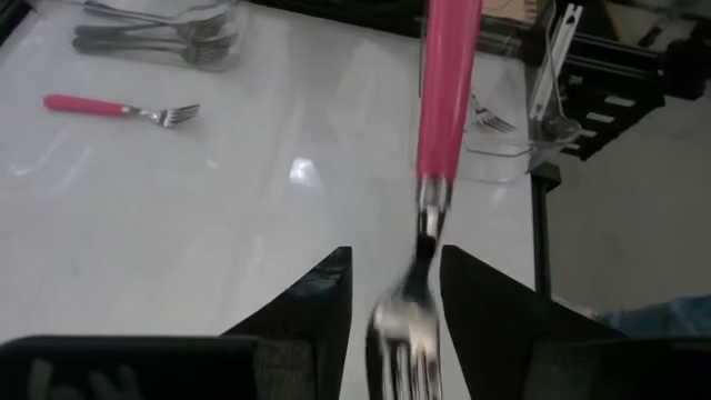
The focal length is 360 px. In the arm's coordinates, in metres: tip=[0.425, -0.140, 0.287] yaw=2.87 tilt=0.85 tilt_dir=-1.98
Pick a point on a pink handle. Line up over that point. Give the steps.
Pink handle: pixel (446, 22)
Spot straight below the gripper: (325, 354)
Gap right in the image ≈ 0.008 m
Gap up in the image ≈ 0.057 m
Image right, in the arm's axes = (cos(yaw), sin(yaw)) = (cos(2.87), sin(2.87)) = (-0.963, 0.268)
Image up, in the arm's axes = (-sin(yaw), cos(yaw)) = (-0.268, -0.963)
Move = gap right × image right + gap up × image up = 0.008 × (-0.963, 0.268) + 0.057 × (-0.268, -0.963) = (-0.023, -0.053) m
New position = tip + move = (0.425, -0.140) + (-0.023, -0.053) = (0.402, -0.193) m
Length of the move = √((-0.023)² + (-0.053)²) = 0.058 m
Lined up before moving (within 0.02 m)? 0.058 ≥ 0.02, so no
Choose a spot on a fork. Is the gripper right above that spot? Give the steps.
Fork: pixel (169, 117)
Spot straight below the gripper: (325, 354)
Gap right in the image ≈ -0.207 m
Gap up in the image ≈ 0.267 m
Image right, in the arm's axes = (cos(yaw), sin(yaw)) = (cos(2.87), sin(2.87)) = (-0.963, 0.268)
Image up, in the arm's axes = (-sin(yaw), cos(yaw)) = (-0.268, -0.963)
Move = gap right × image right + gap up × image up = -0.207 × (-0.963, 0.268) + 0.267 × (-0.268, -0.963) = (0.128, -0.313) m
New position = tip + move = (0.425, -0.140) + (0.128, -0.313) = (0.553, -0.453) m
Length of the move = √(0.128² + (-0.313)²) = 0.338 m
Lined up (within 0.02 m)? 0.338 ≥ 0.02, so no
